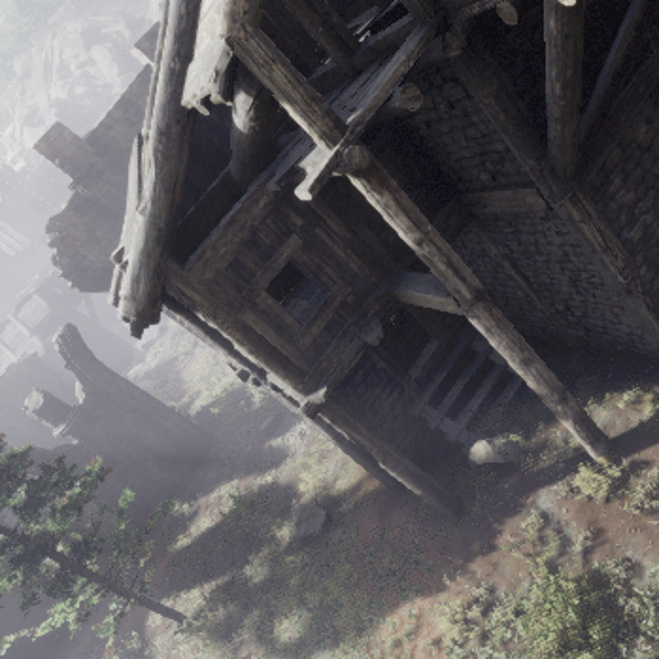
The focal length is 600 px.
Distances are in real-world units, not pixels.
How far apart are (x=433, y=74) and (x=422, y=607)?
9.52 m

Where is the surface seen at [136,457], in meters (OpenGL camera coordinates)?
(-7.29, -5.11, -24.91)

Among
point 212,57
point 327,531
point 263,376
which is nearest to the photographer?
point 212,57

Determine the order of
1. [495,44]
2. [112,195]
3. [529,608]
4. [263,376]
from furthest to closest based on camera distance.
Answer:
[112,195] > [263,376] > [529,608] > [495,44]

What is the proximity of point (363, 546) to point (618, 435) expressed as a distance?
6.65 metres

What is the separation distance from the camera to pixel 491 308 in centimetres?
893

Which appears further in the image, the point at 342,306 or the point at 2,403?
the point at 2,403

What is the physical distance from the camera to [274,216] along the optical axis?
1021cm

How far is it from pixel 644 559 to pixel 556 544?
1.71 meters

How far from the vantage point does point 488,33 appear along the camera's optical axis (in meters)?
8.29

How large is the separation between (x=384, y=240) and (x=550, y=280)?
11.2ft

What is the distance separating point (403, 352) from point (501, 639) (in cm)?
873

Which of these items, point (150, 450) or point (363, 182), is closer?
point (363, 182)

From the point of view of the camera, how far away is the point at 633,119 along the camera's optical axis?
9177 millimetres

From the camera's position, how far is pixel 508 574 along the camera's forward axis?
10.3 metres

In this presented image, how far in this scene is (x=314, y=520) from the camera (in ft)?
52.5

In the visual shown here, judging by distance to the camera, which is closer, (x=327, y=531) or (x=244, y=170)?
(x=244, y=170)

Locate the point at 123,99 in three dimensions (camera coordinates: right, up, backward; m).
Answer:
(-7.08, 8.14, -24.03)

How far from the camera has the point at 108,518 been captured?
29429mm

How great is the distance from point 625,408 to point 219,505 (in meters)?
15.1

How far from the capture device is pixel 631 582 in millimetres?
8394

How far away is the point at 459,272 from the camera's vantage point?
8580mm

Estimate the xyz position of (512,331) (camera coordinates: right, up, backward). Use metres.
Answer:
(2.88, -0.03, -9.12)
